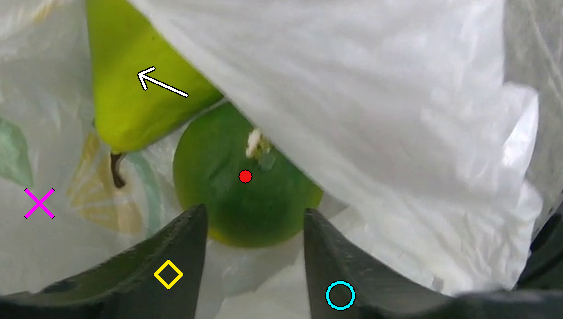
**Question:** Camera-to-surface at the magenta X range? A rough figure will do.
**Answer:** 187 millimetres.

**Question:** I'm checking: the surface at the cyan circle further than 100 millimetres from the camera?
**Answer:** No.

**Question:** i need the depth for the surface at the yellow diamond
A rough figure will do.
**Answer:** 91 millimetres.

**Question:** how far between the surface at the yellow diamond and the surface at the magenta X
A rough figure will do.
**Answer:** 132 millimetres.

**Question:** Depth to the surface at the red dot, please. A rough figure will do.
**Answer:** 175 millimetres.

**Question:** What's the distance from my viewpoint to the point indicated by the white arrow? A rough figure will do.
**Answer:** 179 millimetres.

